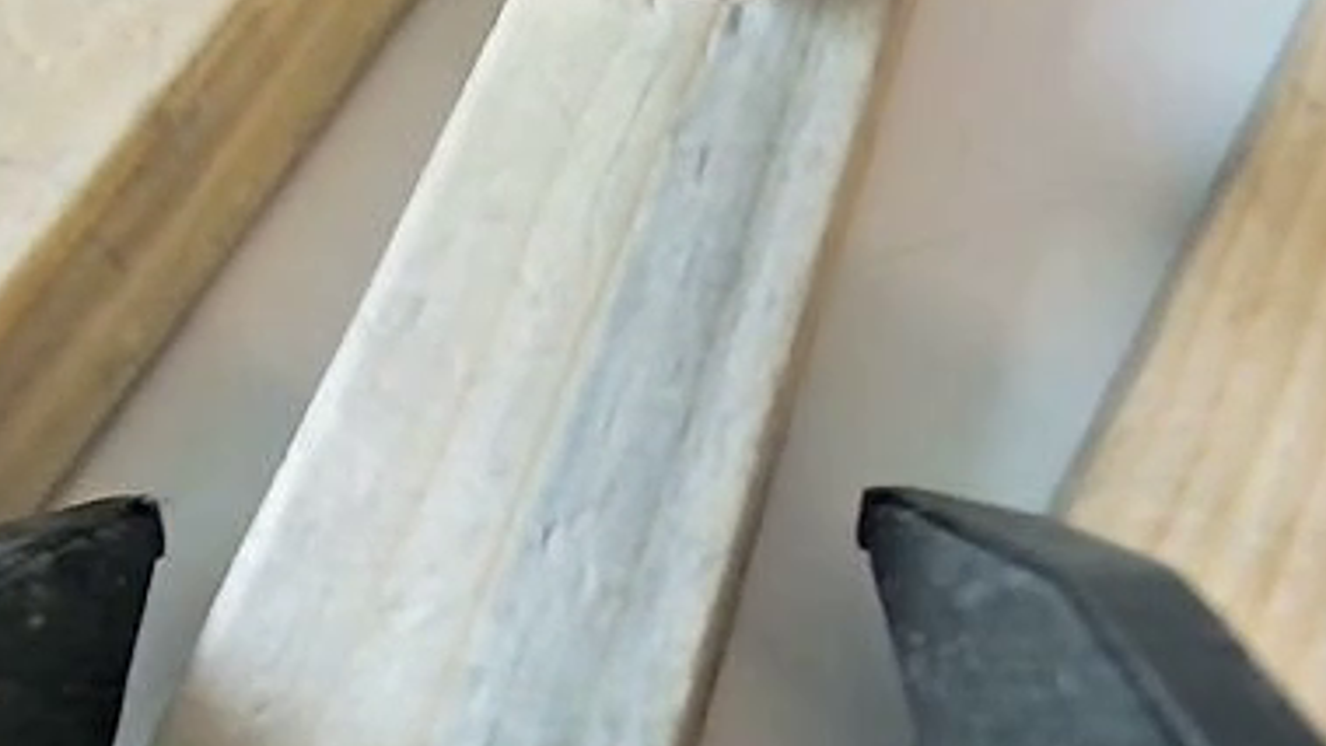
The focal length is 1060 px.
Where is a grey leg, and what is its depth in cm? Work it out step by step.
Pixel: (572, 436)
Endpoints: (395, 231), (789, 353)
Size in pixels = √((789 − 395)² + (353 − 231)²) = 412 px
Actual size ≈ 4.0 cm
Depth = focal length × actual size / size in pixels = 1060 × 4.0 / 412 = 10.3 cm
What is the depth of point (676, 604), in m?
0.09
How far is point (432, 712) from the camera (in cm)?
8.5
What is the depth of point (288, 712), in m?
0.09
